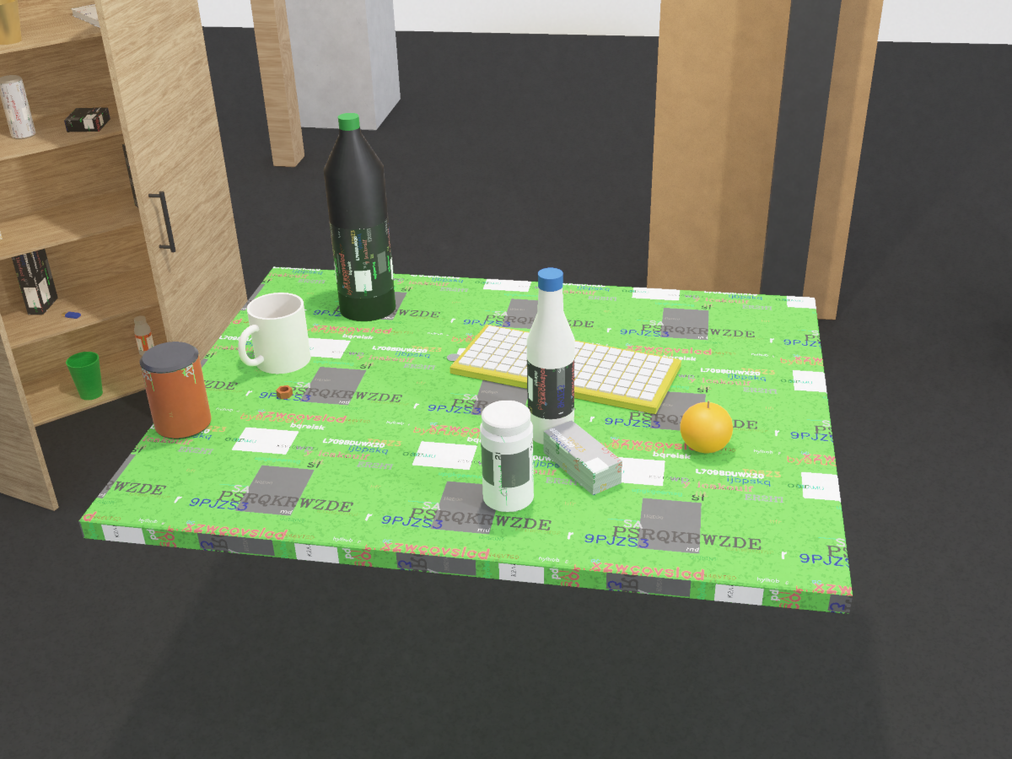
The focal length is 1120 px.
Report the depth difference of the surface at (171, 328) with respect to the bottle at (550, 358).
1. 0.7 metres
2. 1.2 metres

2

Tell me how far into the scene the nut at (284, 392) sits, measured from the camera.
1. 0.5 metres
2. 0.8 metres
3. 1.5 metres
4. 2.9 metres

3

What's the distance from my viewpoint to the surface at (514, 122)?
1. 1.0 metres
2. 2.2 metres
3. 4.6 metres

3

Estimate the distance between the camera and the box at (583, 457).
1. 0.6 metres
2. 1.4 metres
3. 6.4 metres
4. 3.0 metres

2

